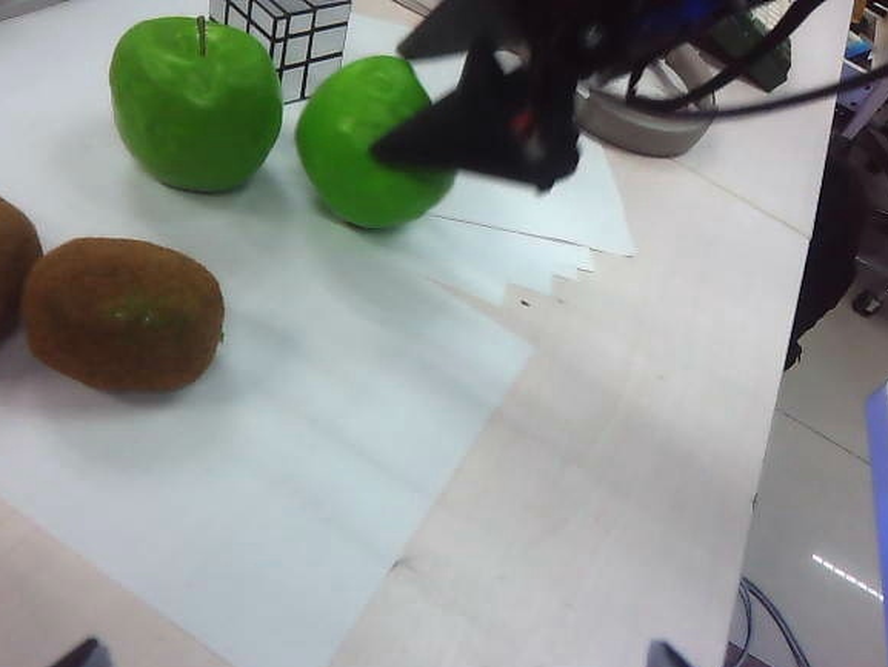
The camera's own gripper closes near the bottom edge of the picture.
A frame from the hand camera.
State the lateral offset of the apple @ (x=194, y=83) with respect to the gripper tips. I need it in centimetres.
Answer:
left by 10.2
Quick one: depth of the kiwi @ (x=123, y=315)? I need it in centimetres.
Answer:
25.1
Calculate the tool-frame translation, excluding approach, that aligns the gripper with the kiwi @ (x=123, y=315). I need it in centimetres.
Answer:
left by 10.6, down by 2.5
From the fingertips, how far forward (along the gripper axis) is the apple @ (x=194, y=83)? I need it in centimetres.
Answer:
26.5
